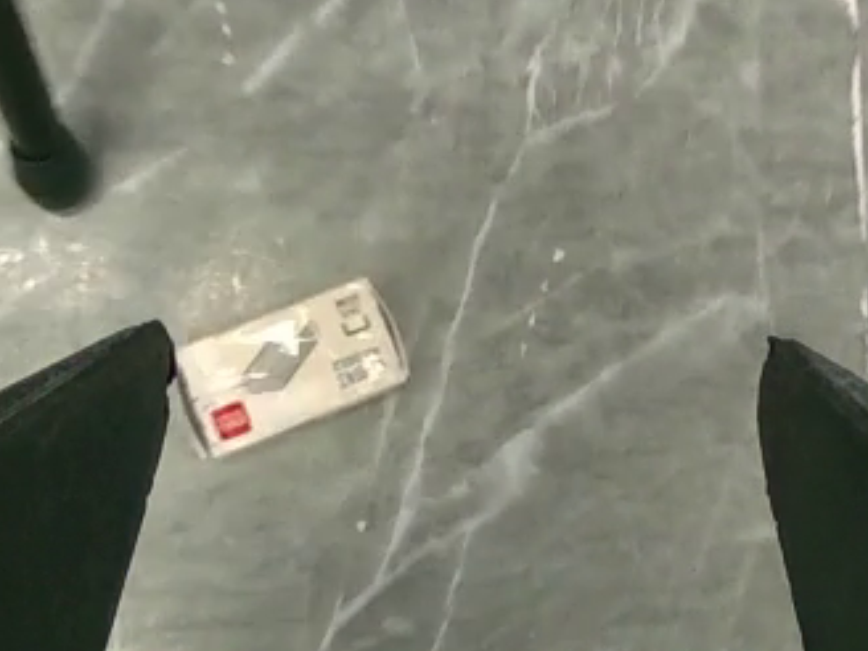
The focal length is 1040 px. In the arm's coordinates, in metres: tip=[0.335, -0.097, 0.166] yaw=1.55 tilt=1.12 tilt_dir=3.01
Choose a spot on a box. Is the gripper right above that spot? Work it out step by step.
Box: pixel (289, 363)
Going straight down, the gripper lands at: (366, 403)
Gap right in the image ≈ -0.020 m
Gap up in the image ≈ 0.010 m
Image right, in the arm's axes = (cos(yaw), sin(yaw)) = (cos(1.55), sin(1.55)) = (0.021, 1.000)
Image up, in the arm's axes = (-sin(yaw), cos(yaw)) = (-1.000, 0.021)
Move = gap right × image right + gap up × image up = -0.020 × (0.021, 1.000) + 0.010 × (-1.000, 0.021) = (-0.010, -0.020) m
Target = tip + move = (0.335, -0.097) + (-0.010, -0.020) = (0.325, -0.117) m
Length of the move = √((-0.010)² + (-0.020)²) = 0.022 m
Lined up (within 0.02 m)? 0.022 ≥ 0.02, so no
